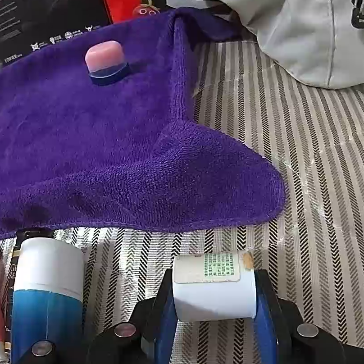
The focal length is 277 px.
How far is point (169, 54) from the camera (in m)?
0.220
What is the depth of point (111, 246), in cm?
14.0
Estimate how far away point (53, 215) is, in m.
0.133
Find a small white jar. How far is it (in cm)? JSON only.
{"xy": [211, 287], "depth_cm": 9.9}
